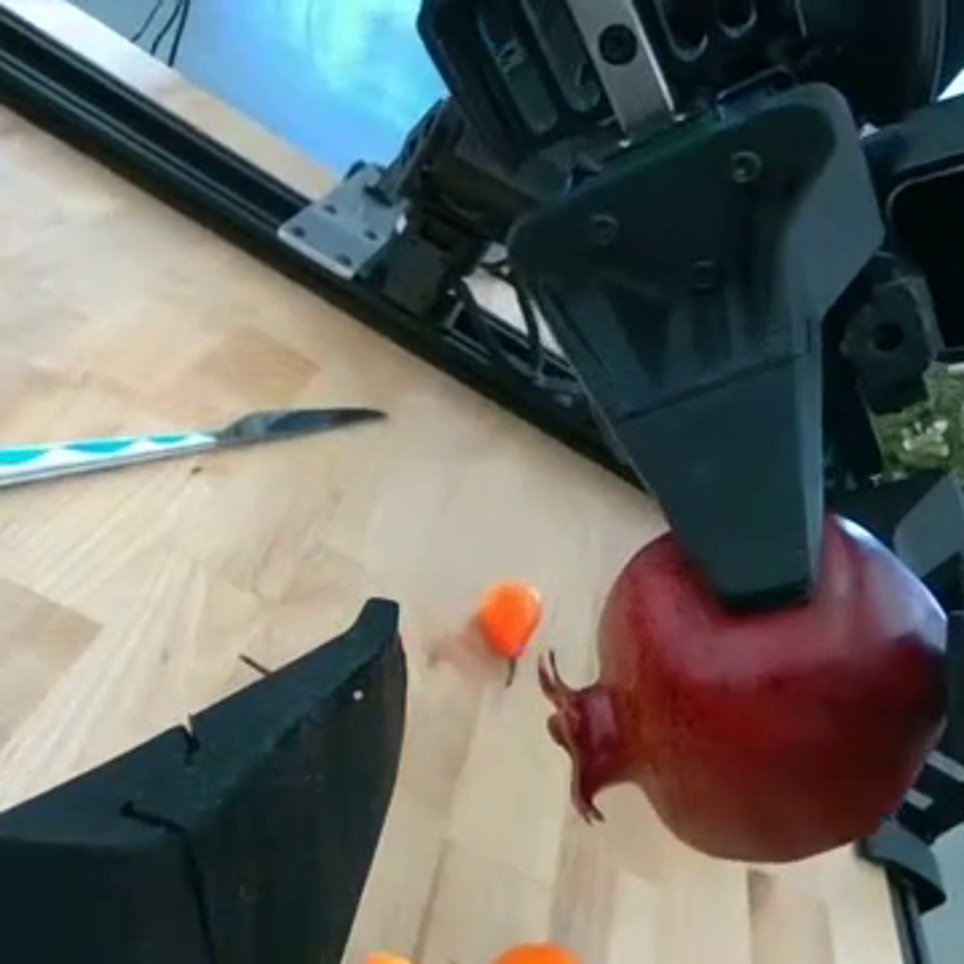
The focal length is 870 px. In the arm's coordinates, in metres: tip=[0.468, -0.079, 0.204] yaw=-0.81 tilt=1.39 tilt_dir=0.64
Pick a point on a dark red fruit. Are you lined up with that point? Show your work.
Dark red fruit: at (777, 702)
Going straight down, the gripper lands at: (668, 642)
Error right in the image ≈ 0.009 m
Error up in the image ≈ -0.010 m
Image right, in the arm's axes = (cos(yaw), sin(yaw)) = (cos(-0.81), sin(-0.81)) = (0.689, -0.724)
Image up, in the arm's axes = (-sin(yaw), cos(yaw)) = (0.724, 0.689)
Move = error right · image right + error up · image up = 0.009 · (0.689, -0.724) + (-0.010) · (0.724, 0.689) = (-0.001, -0.013) m
Target = tip + move = (0.468, -0.079) + (-0.001, -0.013) = (0.467, -0.092) m
Distance to move = √((-0.001)² + (-0.013)²) = 0.013 m
Lined up (within 0.02 m)? 0.013 < 0.02, so yes
